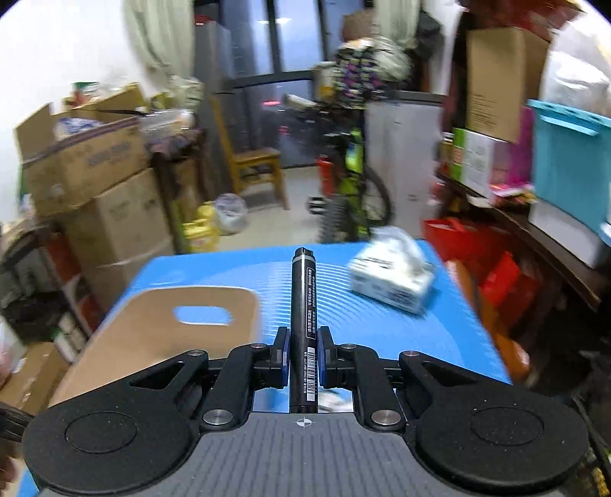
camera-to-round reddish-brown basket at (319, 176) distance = Not found.
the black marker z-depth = 136 millimetres.
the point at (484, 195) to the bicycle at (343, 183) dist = 514 millimetres.
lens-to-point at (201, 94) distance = 1505 millimetres.
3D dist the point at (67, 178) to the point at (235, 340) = 767 millimetres.
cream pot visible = No.
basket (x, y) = (152, 336)
